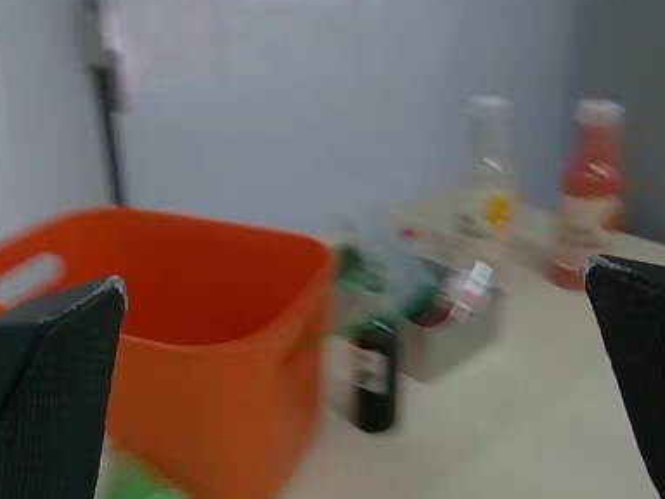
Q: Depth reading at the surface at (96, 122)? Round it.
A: 78cm
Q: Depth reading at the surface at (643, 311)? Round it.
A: 9cm
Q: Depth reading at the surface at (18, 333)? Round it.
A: 7cm
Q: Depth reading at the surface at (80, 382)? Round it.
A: 8cm
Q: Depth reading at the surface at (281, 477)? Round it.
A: 47cm
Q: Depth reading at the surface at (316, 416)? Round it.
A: 52cm
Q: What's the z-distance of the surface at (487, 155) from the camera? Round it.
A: 72cm
